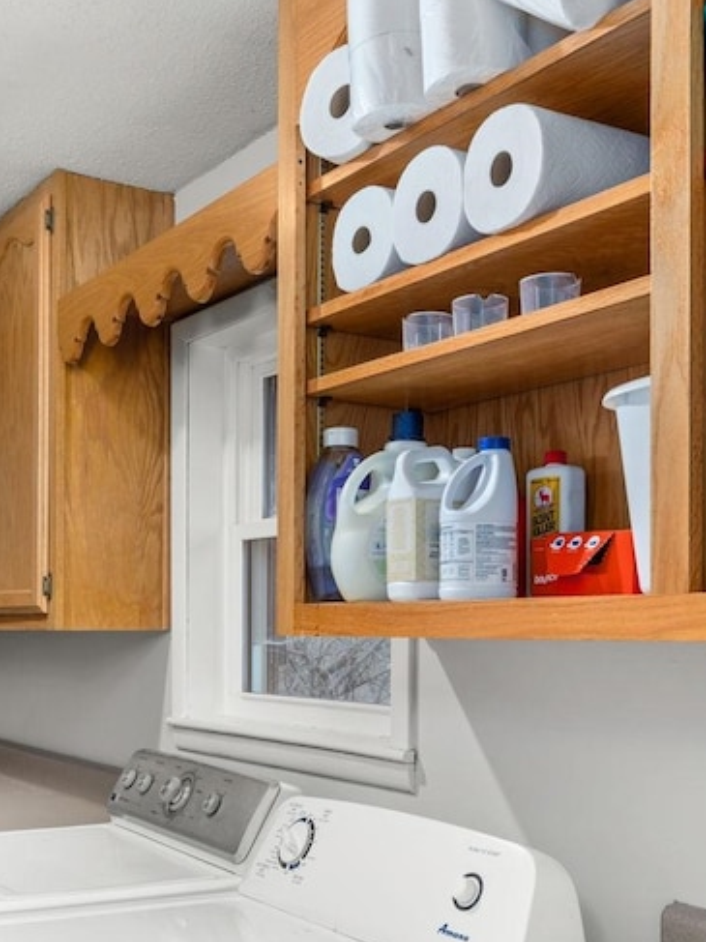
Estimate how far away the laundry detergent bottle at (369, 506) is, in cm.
166.9
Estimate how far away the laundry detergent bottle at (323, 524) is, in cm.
173.4
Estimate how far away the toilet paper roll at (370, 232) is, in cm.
161.5
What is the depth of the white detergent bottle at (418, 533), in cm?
156.8
